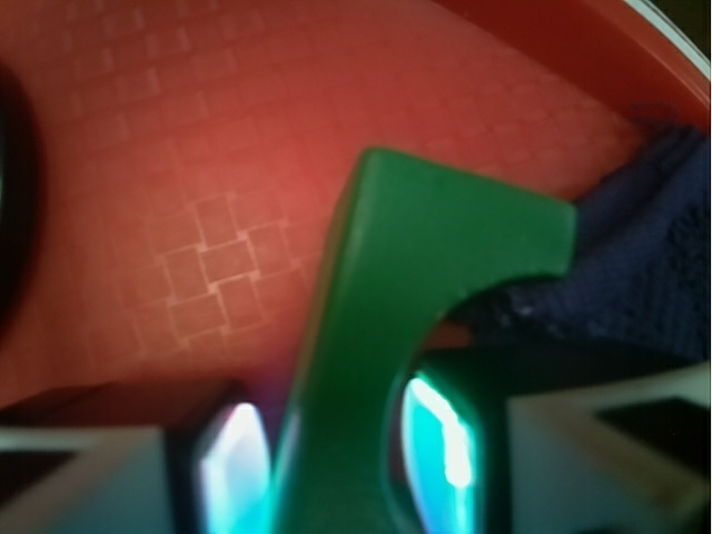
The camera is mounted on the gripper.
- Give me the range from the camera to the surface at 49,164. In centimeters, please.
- The depth is 6.9 cm.
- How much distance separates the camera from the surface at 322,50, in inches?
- The surface at 322,50 sits about 3.0 in away.
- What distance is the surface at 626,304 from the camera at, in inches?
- It's about 2.4 in away.
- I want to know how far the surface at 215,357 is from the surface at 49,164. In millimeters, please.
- The distance is about 51 mm.
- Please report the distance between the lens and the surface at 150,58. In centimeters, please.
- The surface at 150,58 sits about 7.3 cm away.
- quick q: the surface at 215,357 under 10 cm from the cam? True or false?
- true
